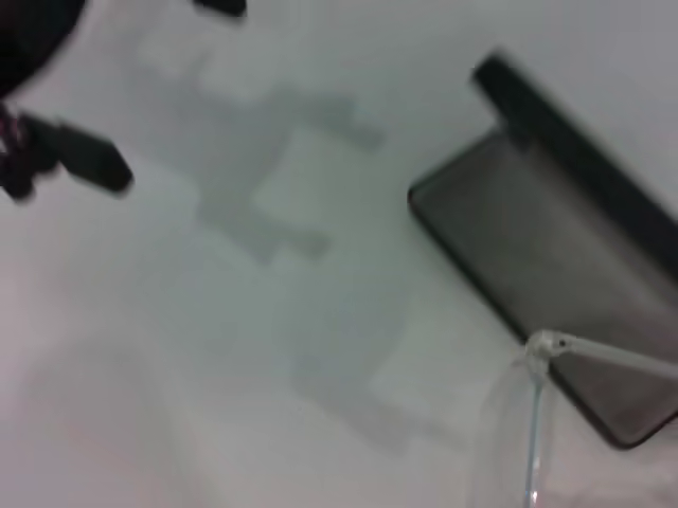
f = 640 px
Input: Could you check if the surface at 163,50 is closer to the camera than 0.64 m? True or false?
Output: True.
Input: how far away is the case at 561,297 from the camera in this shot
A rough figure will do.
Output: Approximately 0.31 m.
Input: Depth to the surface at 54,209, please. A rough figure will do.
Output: Approximately 0.38 m.
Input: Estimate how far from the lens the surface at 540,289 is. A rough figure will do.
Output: Approximately 0.31 m.
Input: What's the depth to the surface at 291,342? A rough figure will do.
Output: Approximately 0.33 m.
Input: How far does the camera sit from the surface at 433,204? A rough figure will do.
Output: Approximately 0.34 m.
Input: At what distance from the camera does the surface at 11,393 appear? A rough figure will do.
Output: Approximately 0.34 m.
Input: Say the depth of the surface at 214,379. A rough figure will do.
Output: Approximately 0.33 m.
